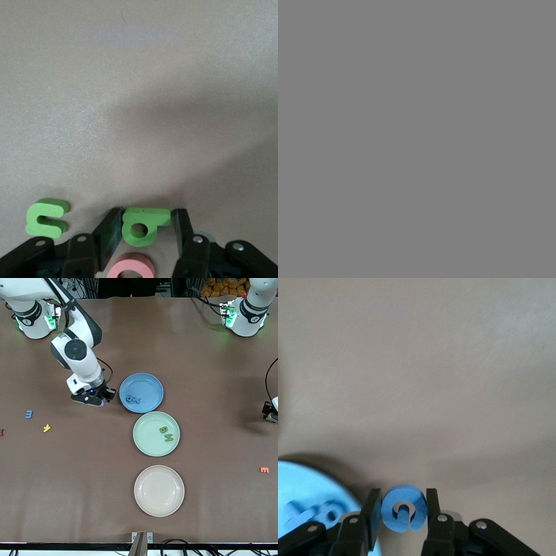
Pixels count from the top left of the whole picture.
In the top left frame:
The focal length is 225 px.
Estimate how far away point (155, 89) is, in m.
0.147
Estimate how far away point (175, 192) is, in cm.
15.4
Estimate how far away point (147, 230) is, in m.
0.154
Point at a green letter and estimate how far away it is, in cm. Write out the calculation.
Position in the image: (149, 216)
Opposite edges: (145, 246), (147, 208)
Size in the image = √((147 - 145)² + (246 - 208)²) = 38 px
Physical size ≈ 2.5 cm
Distance = focal length × physical size / size in the image = 225 × 2.5 / 38 = 14.8 cm
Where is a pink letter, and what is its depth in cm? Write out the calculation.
Position in the image: (132, 266)
Opposite edges: (113, 265), (153, 265)
Size in the image = 153 - 113 = 40 px
Physical size ≈ 2.7 cm
Distance = focal length × physical size / size in the image = 225 × 2.7 / 40 = 15.2 cm
